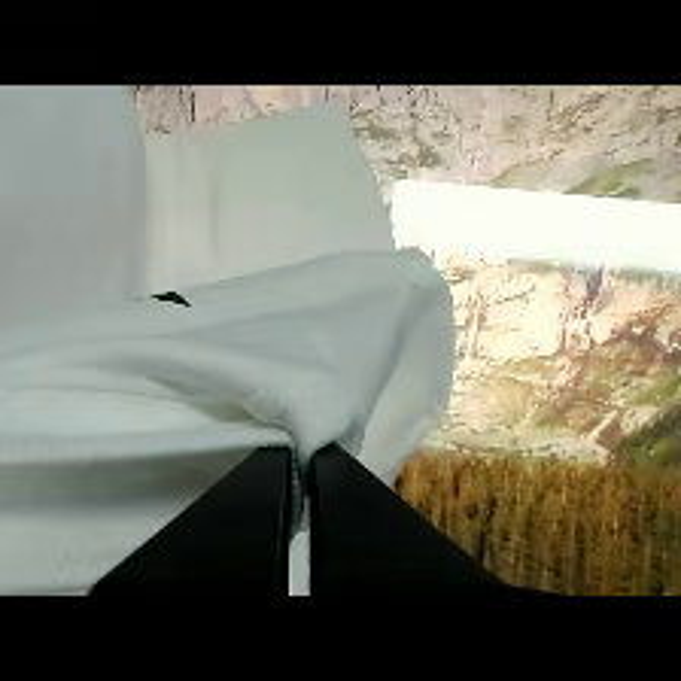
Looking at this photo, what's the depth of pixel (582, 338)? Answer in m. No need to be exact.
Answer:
Relative to the camera, pixel (582, 338) sits at a depth of 0.54 metres.
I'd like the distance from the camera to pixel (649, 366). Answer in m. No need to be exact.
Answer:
Measured from the camera, pixel (649, 366) is 0.53 metres away.
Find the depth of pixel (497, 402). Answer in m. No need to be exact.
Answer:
The camera sees pixel (497, 402) at a depth of 0.54 metres.
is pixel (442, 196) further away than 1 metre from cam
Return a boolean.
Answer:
false
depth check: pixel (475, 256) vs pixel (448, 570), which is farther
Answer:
Measured from the camera, the farther of pixel (475, 256) and pixel (448, 570) is pixel (475, 256).
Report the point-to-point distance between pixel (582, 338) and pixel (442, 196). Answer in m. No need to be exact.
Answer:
The distance from pixel (582, 338) to pixel (442, 196) is 0.16 metres.
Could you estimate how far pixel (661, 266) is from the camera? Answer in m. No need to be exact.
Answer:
Pixel (661, 266) is at a depth of 0.54 metres.
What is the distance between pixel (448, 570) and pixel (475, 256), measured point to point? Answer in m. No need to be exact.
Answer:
Going straight from pixel (448, 570) to pixel (475, 256) covers 0.45 metres.
